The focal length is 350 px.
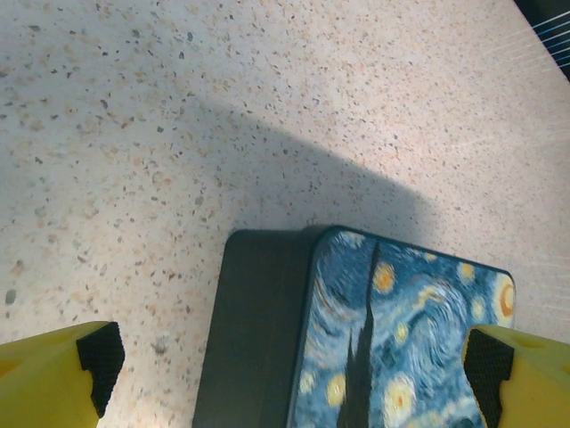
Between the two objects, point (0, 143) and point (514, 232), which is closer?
point (0, 143)

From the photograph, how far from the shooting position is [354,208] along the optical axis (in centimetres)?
24.4

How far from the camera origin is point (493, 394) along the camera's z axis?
8.0 cm

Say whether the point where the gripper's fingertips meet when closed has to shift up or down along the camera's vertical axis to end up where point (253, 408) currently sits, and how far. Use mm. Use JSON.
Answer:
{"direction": "down", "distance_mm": 40}

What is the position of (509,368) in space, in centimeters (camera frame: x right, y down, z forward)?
(4.9, 3.4, 7.4)

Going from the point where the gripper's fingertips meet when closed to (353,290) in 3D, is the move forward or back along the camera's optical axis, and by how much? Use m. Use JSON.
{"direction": "forward", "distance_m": 0.040}

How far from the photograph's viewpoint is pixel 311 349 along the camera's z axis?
0.396 ft

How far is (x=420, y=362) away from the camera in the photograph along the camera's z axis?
0.158 m

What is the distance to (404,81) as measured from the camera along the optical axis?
284 mm

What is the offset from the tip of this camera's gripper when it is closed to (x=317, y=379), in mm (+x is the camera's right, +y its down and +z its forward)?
(10, 24, 29)

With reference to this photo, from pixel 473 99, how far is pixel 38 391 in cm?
40.4

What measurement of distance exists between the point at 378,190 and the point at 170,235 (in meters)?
0.158

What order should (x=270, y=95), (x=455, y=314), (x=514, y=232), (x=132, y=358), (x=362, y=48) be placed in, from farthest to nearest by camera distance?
1. (x=514, y=232)
2. (x=362, y=48)
3. (x=270, y=95)
4. (x=455, y=314)
5. (x=132, y=358)

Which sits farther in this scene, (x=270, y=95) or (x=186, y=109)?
(x=270, y=95)

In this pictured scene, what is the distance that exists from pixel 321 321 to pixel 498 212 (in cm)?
34.0

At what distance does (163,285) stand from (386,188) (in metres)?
0.176

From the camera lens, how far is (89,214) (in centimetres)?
14.8

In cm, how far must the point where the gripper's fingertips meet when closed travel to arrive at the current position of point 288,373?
3.3

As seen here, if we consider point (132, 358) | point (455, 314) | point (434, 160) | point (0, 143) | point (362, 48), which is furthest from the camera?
point (434, 160)

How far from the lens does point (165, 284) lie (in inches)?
6.52

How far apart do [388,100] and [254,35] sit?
4.83 inches

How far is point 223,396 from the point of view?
152 mm

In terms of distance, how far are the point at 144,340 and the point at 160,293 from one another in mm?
22

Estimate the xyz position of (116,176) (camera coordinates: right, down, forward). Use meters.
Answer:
(-0.076, -0.016, 0.154)

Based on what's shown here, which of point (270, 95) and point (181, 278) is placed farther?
point (270, 95)

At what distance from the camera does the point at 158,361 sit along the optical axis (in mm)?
163

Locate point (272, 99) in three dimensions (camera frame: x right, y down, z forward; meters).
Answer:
(-0.008, -0.067, 0.205)
